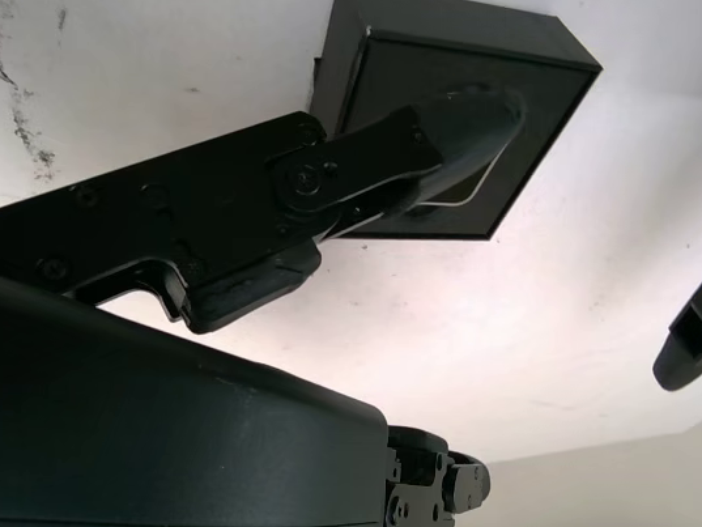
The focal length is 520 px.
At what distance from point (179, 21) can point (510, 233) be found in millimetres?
207

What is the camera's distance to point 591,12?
200 millimetres

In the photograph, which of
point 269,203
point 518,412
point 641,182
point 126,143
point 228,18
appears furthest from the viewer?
point 518,412

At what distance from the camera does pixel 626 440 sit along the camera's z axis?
2.585 ft

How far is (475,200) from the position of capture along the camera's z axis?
210 millimetres

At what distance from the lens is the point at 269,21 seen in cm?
17.6

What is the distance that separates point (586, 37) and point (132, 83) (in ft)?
0.574

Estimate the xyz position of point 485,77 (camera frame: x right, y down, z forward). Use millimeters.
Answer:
(43, -59, 166)

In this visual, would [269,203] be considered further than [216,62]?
No

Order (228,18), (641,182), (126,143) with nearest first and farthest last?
(228,18) < (126,143) < (641,182)

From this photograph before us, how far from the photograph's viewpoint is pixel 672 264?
0.373 metres

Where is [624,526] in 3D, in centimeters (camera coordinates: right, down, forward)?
(55.0, 52.9, 101.1)

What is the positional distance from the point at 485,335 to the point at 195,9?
0.310 meters

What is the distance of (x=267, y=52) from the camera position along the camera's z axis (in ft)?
0.605

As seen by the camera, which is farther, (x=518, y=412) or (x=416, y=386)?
(x=518, y=412)

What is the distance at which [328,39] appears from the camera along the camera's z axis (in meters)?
0.180

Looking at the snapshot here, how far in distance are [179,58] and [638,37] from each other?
0.596ft

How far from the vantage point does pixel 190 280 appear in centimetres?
8.0

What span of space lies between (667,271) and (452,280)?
17.7 cm

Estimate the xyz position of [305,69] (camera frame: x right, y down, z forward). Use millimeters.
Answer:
(-17, -72, 192)

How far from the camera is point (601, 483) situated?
1057mm

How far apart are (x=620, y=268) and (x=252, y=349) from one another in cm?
26.1

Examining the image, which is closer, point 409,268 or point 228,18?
point 228,18
